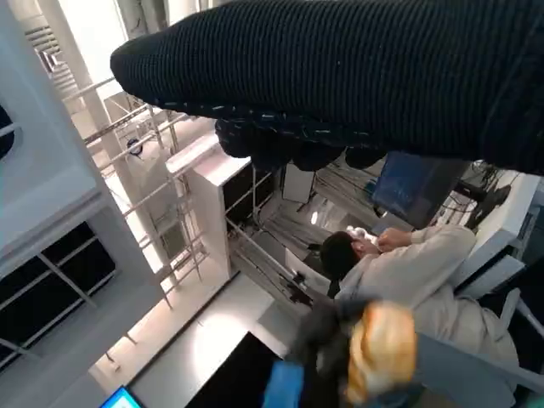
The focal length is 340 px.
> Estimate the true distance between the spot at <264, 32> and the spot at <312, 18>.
Around 0.010 m, point to point.
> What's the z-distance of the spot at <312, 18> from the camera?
Around 0.066 m.
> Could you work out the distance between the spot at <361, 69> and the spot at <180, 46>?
roughly 0.040 m
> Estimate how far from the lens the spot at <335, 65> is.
About 0.064 m from the camera.
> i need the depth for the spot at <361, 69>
0.063 m or so.
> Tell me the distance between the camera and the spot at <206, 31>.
Maybe 0.073 m.
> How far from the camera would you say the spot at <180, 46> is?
About 0.075 m from the camera.
